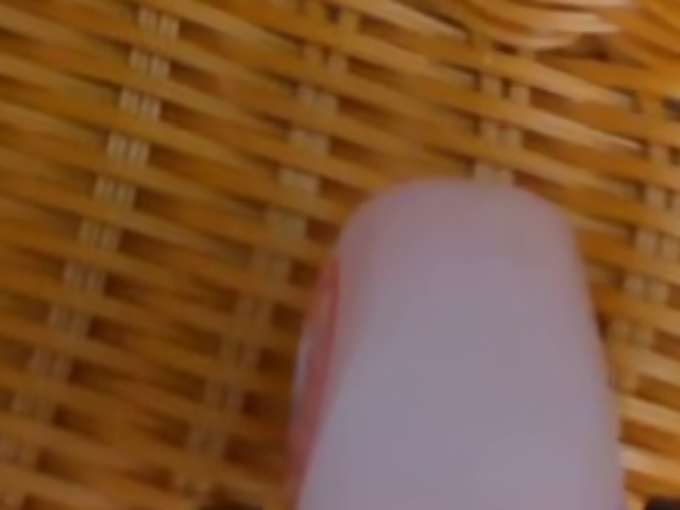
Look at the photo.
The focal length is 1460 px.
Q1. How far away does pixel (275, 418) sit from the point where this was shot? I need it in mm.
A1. 186 mm

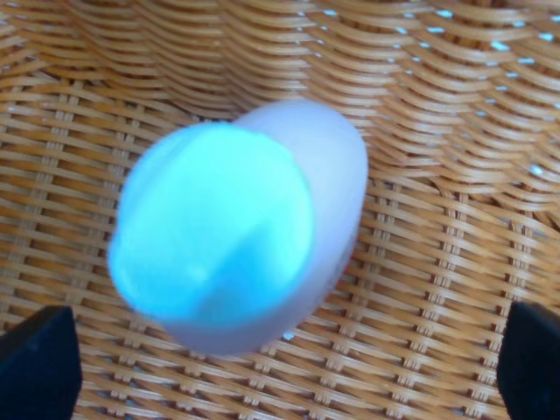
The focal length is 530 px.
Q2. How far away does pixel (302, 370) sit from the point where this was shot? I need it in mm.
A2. 181 mm

